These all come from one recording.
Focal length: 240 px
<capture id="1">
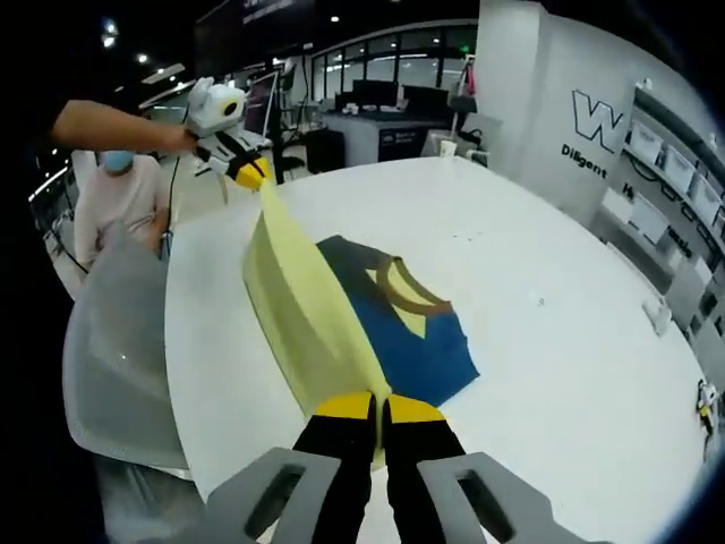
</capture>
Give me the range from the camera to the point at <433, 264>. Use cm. 41.8
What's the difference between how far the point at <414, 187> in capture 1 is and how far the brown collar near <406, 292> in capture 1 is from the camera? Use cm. 29.1
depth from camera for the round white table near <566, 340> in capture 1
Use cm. 30.7
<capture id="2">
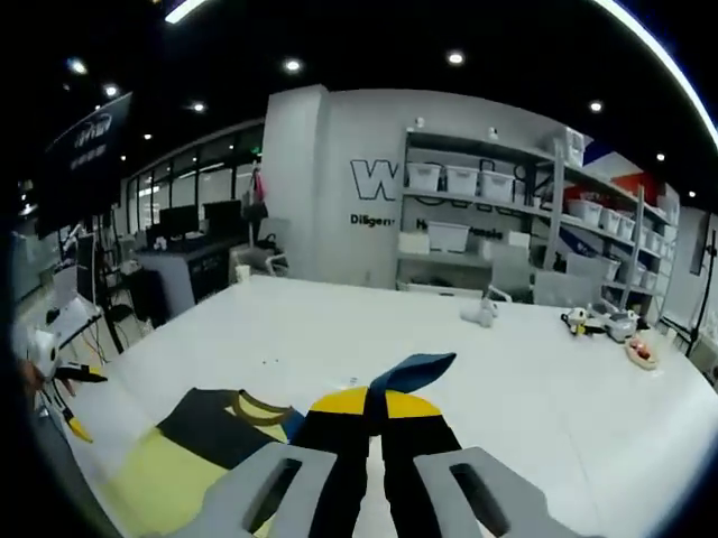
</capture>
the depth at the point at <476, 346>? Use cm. 63.7
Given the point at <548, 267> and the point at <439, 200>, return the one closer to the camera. point at <548, 267>
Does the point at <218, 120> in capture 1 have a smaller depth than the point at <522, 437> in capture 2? yes
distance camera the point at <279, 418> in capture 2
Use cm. 36.6
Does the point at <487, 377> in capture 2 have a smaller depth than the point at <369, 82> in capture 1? yes
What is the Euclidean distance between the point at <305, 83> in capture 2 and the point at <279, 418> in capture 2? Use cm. 328.6
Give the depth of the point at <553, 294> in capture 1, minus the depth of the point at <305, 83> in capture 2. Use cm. -172.2
